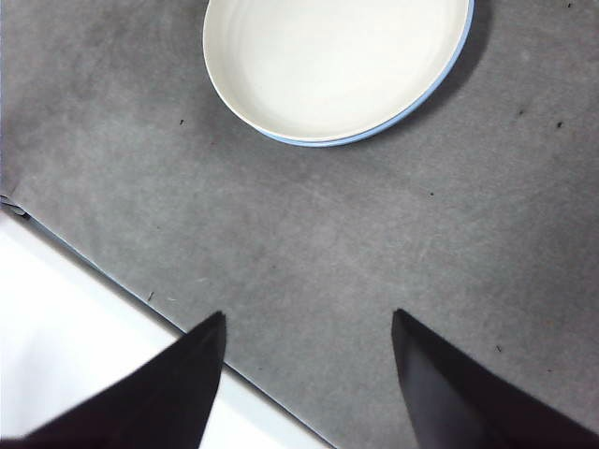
Which way, and how far, should the hand shift sideways to be centered on the white plate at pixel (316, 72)?
right 8 mm
Distance from the jaw tips to the white plate along the approach axis?
A: 618 mm
B: 257 mm
C: 399 mm
B
